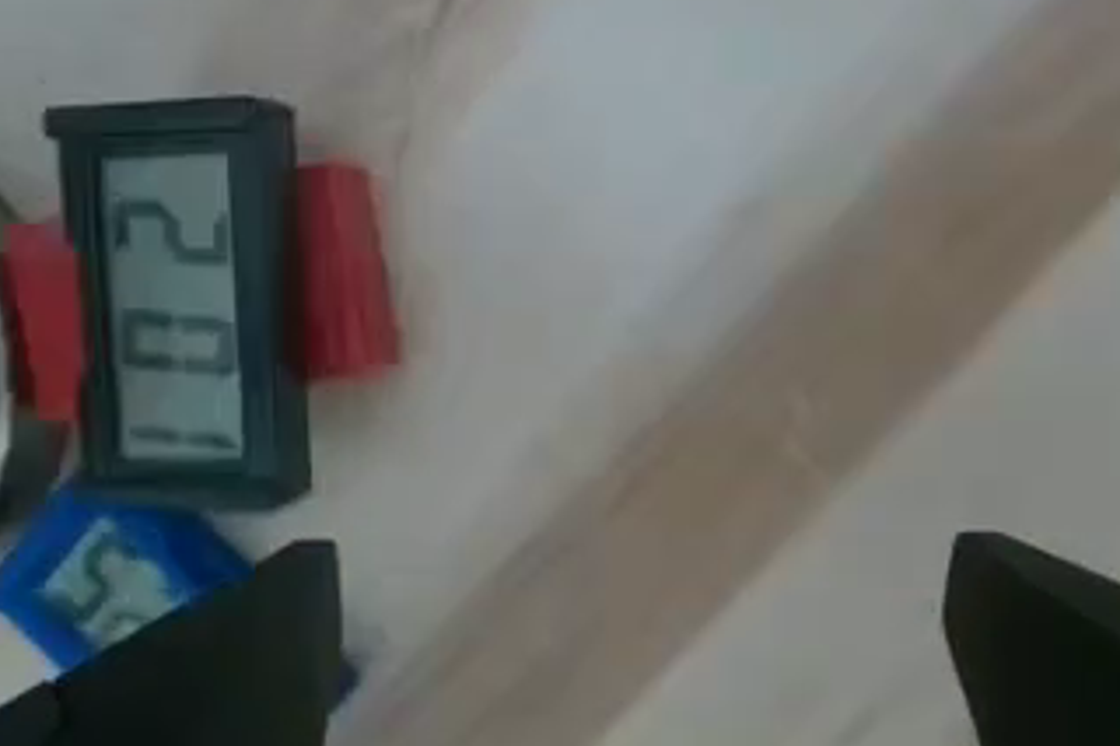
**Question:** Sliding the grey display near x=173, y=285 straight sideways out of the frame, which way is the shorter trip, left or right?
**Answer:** left

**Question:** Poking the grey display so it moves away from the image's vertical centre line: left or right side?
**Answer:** right

